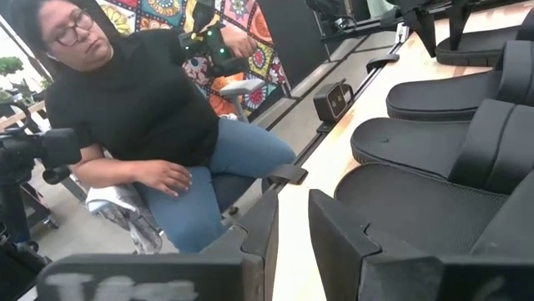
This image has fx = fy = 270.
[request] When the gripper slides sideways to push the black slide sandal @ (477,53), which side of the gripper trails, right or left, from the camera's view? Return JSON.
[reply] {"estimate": "left"}
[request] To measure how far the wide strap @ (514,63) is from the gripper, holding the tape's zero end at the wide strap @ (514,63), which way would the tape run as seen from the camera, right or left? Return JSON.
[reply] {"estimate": "left"}
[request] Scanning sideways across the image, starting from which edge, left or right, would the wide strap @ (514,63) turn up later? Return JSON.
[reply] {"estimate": "left"}
